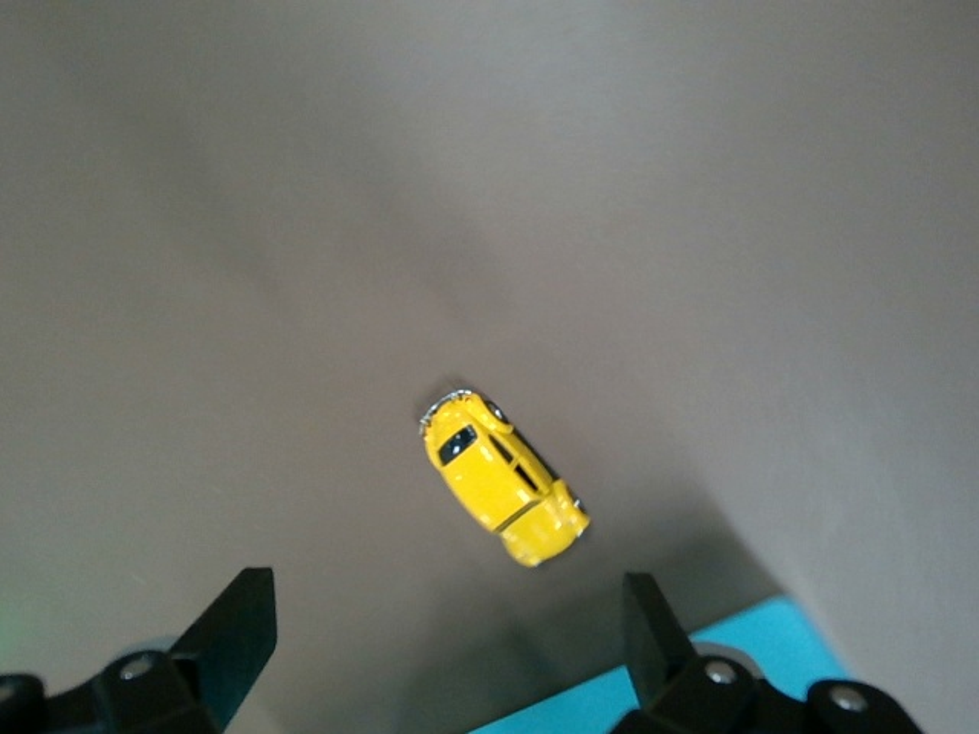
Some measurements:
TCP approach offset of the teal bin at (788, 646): 15.0 centimetres
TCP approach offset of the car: 14.8 centimetres
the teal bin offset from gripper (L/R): right: 17.7 centimetres
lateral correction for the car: right
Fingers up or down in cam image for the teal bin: down
